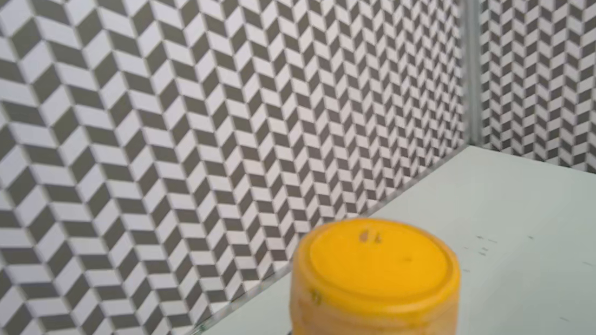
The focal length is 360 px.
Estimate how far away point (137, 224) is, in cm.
40.8
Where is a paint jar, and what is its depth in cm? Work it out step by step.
Pixel: (374, 290)
Edges: (292, 326), (456, 326)
Span in pixels = 456 - 292 = 164 px
Actual span: about 3.1 cm
Distance from the camera = focal length * actual span / span in pixels = 360 * 3.1 / 164 = 6.8 cm
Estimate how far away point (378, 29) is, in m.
0.58
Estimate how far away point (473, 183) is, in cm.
65.2
